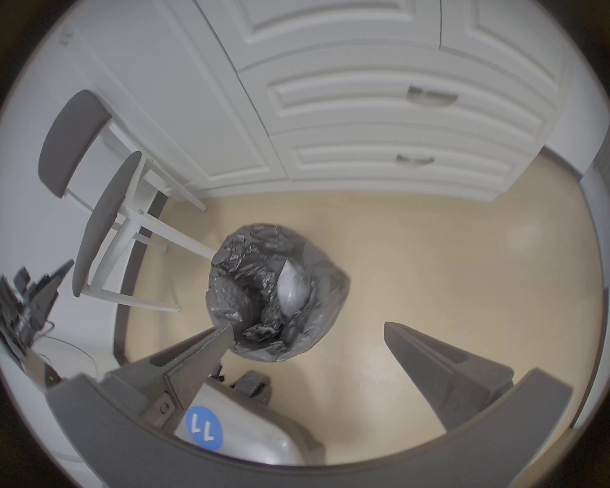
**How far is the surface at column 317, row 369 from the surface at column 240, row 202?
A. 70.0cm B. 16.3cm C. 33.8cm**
A

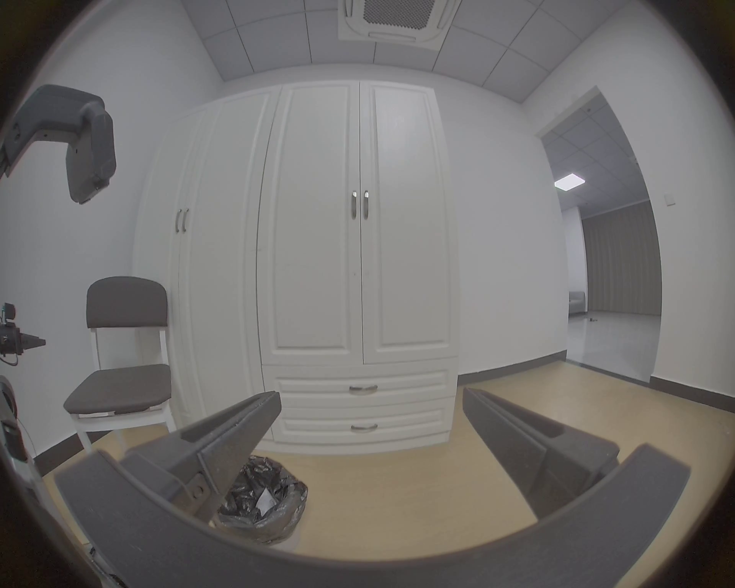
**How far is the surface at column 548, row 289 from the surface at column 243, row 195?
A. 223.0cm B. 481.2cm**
A

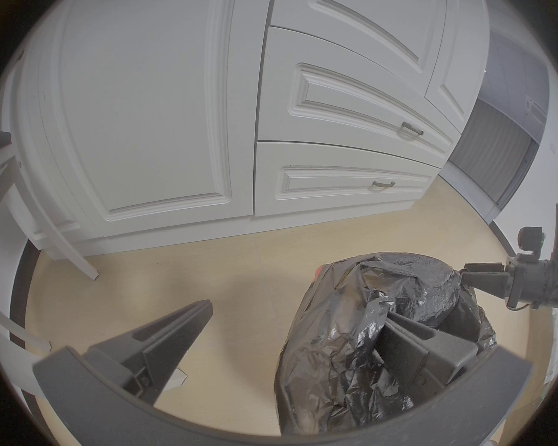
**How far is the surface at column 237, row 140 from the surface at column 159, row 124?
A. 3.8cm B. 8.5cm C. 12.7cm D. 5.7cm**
C

